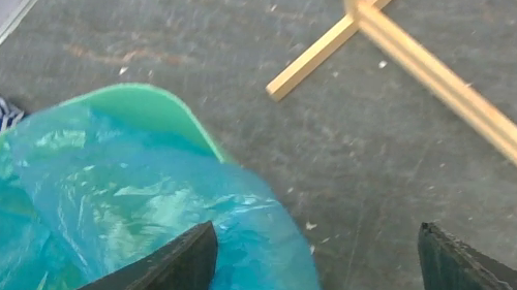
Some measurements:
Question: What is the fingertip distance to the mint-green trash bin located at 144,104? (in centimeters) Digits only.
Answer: 15.7

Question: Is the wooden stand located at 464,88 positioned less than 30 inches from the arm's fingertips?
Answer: yep

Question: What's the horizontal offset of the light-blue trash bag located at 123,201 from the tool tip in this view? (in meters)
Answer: 0.089 to the left

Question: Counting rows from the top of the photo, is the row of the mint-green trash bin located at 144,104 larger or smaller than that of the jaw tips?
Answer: smaller

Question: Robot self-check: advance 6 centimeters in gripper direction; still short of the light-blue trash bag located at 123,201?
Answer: nope

